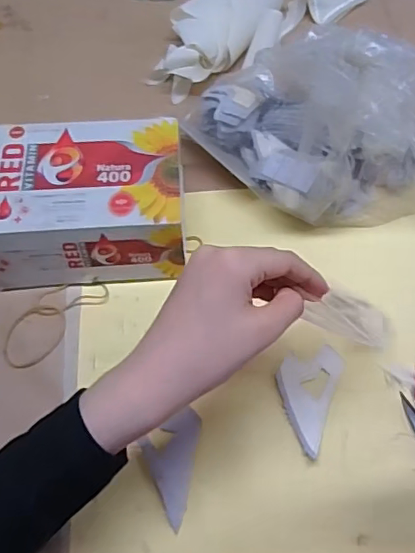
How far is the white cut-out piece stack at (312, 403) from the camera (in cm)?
40.9
